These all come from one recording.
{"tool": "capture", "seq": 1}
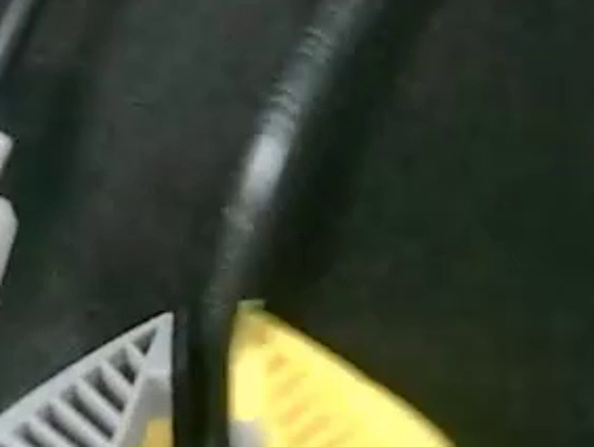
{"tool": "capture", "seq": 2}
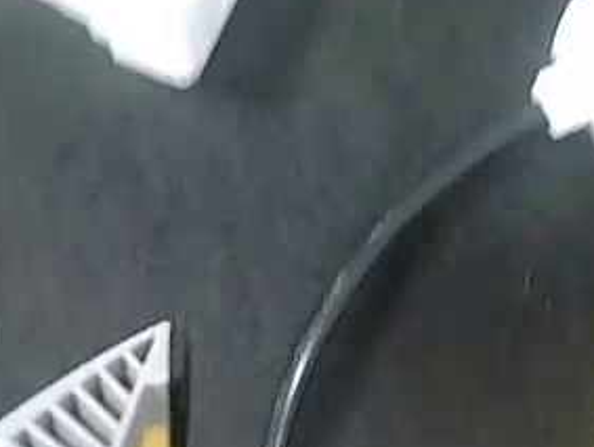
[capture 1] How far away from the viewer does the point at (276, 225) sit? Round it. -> 5 inches
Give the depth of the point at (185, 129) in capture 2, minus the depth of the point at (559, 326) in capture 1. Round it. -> 3 inches
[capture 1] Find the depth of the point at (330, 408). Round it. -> 4 inches
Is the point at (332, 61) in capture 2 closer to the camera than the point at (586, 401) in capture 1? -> No
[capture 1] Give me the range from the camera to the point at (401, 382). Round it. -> 5 inches
